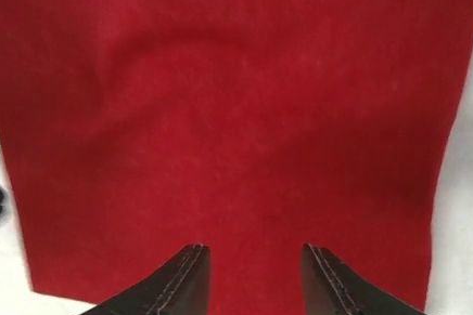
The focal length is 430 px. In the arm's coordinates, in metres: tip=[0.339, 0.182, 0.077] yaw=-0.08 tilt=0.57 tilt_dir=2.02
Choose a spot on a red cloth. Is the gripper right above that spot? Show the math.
Red cloth: at (247, 96)
Where the gripper would land: (290, 188)
Error right in the picture: about -0.020 m
Error up in the picture: about 0.043 m
Picture right, in the arm's axes = (cos(yaw), sin(yaw)) = (cos(-0.08), sin(-0.08)) = (0.997, -0.080)
Picture up, in the arm's axes = (-sin(yaw), cos(yaw)) = (0.080, 0.997)
Move = error right * picture right + error up * picture up = -0.020 * (0.997, -0.080) + 0.043 * (0.080, 0.997) = (-0.017, 0.044) m
Target = tip + move = (0.339, 0.182) + (-0.017, 0.044) = (0.322, 0.226) m
Distance to move = sqrt((-0.017)^2 + 0.044^2) = 0.047 m
Lined up (within 0.02 m)? 0.047 >= 0.02, so no
